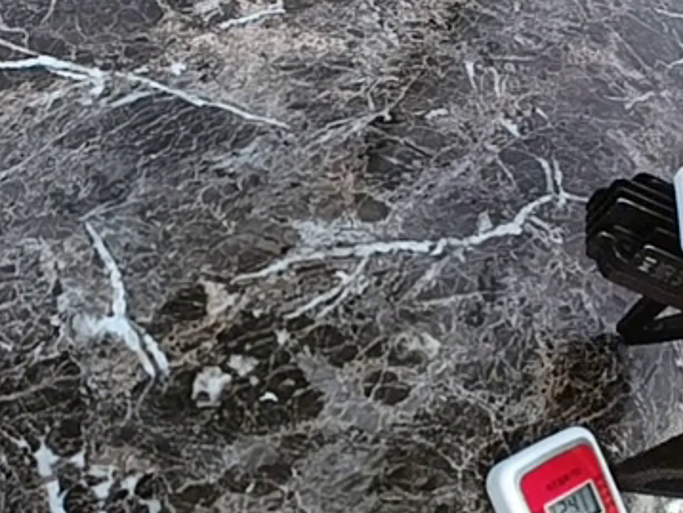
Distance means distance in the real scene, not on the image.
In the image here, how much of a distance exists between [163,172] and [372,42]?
15.3cm

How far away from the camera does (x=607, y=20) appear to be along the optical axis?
0.47 metres

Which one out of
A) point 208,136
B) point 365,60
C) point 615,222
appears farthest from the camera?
point 365,60

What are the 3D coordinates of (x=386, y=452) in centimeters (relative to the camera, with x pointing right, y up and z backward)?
(1.8, -7.5, -24.3)

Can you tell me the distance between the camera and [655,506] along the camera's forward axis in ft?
0.88

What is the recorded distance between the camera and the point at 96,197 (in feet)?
0.85

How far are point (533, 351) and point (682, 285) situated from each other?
0.10 meters

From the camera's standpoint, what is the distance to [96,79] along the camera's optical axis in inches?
11.40

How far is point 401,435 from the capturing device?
248 millimetres

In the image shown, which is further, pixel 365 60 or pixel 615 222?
pixel 365 60

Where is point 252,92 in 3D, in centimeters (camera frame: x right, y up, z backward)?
(-4.2, 8.1, -31.2)

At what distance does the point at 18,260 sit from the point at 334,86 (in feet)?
0.59

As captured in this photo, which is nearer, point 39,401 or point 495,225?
point 39,401

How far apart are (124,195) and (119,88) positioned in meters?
0.06

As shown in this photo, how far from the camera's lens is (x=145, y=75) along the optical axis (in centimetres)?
29.9

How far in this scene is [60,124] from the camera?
0.27m

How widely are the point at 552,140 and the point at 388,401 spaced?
19.6cm

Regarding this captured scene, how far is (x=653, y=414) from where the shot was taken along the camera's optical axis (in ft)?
0.96

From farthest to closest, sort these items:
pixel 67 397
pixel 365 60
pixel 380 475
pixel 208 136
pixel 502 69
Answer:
pixel 502 69, pixel 365 60, pixel 208 136, pixel 380 475, pixel 67 397

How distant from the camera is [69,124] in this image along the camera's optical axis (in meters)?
0.27

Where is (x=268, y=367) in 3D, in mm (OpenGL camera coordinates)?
(-28, -42, -246)

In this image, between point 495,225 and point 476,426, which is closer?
point 476,426

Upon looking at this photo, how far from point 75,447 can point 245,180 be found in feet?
0.45
